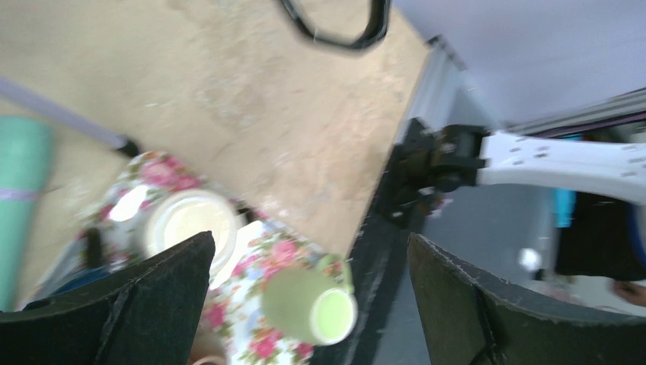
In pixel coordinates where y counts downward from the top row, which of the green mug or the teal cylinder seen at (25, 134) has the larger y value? The green mug.
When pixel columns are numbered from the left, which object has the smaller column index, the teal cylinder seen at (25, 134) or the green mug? The teal cylinder.
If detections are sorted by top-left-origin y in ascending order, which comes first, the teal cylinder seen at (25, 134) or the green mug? The teal cylinder.
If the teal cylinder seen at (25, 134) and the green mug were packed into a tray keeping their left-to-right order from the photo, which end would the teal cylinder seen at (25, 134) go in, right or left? Left.
